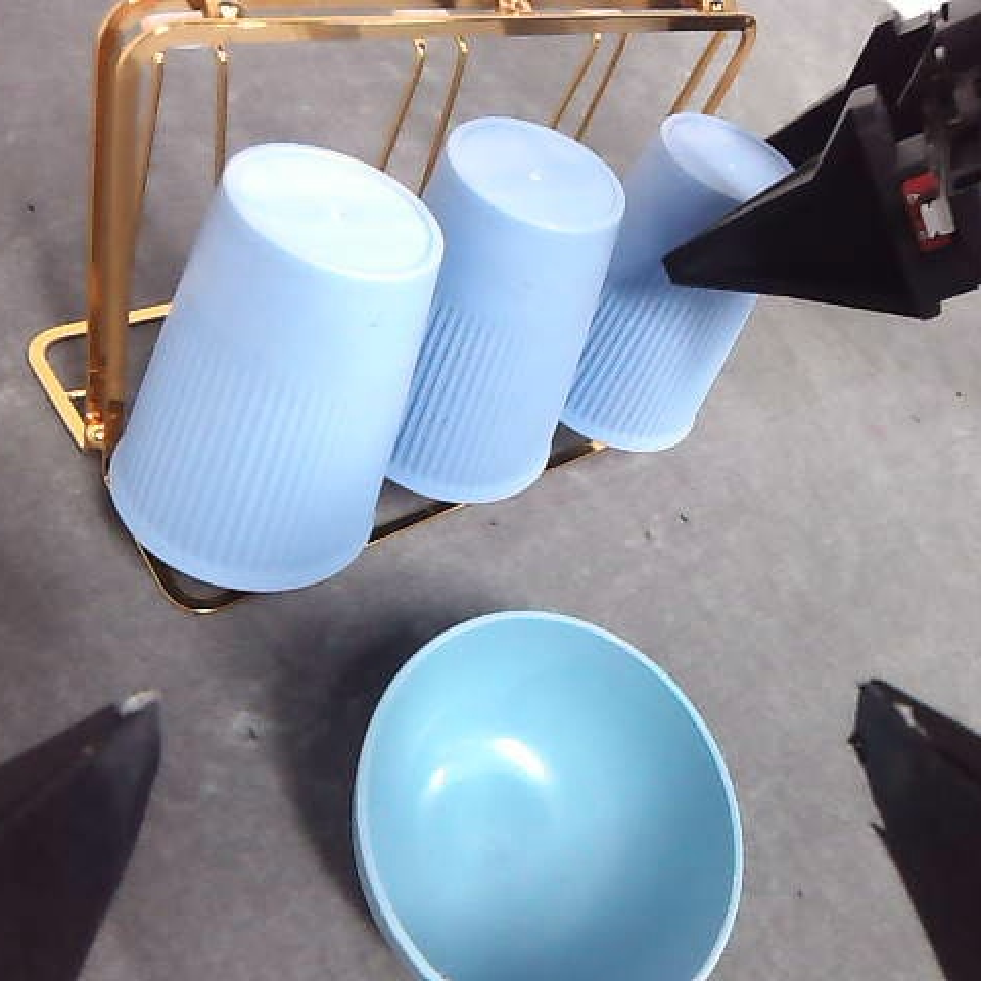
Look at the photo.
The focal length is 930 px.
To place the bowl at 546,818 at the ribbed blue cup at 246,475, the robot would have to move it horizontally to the left in the image.
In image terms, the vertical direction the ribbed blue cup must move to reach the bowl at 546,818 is down.
